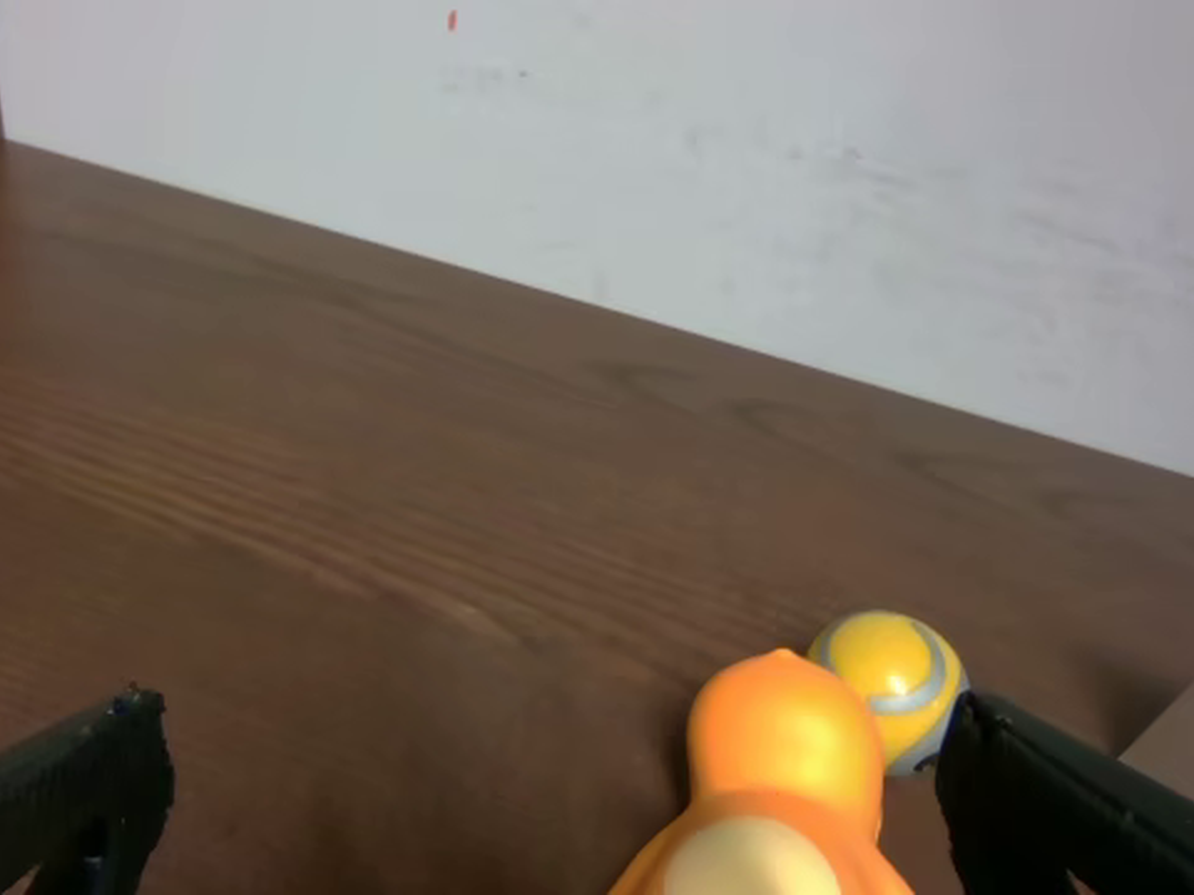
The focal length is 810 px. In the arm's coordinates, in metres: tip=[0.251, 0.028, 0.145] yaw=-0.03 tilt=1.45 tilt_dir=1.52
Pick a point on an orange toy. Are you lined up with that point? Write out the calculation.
Orange toy: at (772, 834)
Going straight down, the gripper lands: below the picture
Gap right in the picture ~ 0.081 m
Gap up in the picture ~ 0.054 m
Picture right, in the arm's axes = (cos(yaw), sin(yaw)) = (cos(-0.03), sin(-0.03)) = (1.000, -0.030)
Picture up, in the arm's axes = (-sin(yaw), cos(yaw)) = (0.030, 1.000)
Move = gap right * picture right + gap up * picture up = 0.081 * (1.000, -0.030) + 0.054 * (0.030, 1.000) = (0.083, 0.052) m
New position = tip + move = (0.251, 0.028) + (0.083, 0.052) = (0.334, 0.080) m
Distance to move = sqrt(0.083**2 + 0.052**2) = 0.098 m
Lined up (within 0.02 m)? 0.098 >= 0.02, so no
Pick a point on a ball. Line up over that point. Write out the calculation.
Ball: at (881, 650)
Going straight down, the gripper lands: below the picture
Gap right in the picture ~ 0.146 m
Gap up in the picture ~ 0.137 m
Picture right, in the arm's axes = (cos(yaw), sin(yaw)) = (cos(-0.03), sin(-0.03)) = (1.000, -0.030)
Picture up, in the arm's axes = (-sin(yaw), cos(yaw)) = (0.030, 1.000)
Move = gap right * picture right + gap up * picture up = 0.146 * (1.000, -0.030) + 0.137 * (0.030, 1.000) = (0.150, 0.133) m
New position = tip + move = (0.251, 0.028) + (0.150, 0.133) = (0.401, 0.161) m
Distance to move = sqrt(0.150**2 + 0.133**2) = 0.200 m
Already lined up (within 0.02 m)? 0.200 >= 0.02, so no
